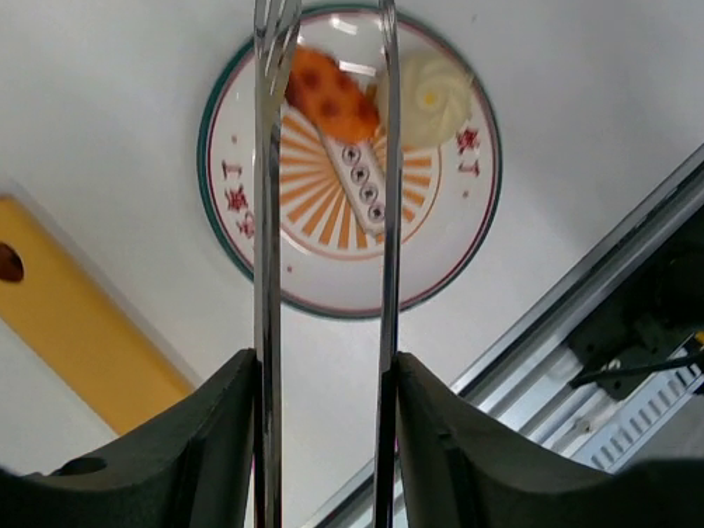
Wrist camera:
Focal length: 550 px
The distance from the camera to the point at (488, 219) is 37.5 cm.
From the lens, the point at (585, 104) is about 41.0 cm away.
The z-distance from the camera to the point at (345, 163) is 36.8 cm.
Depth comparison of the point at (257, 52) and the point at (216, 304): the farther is the point at (216, 304).
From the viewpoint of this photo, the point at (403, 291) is 37.7 cm away.
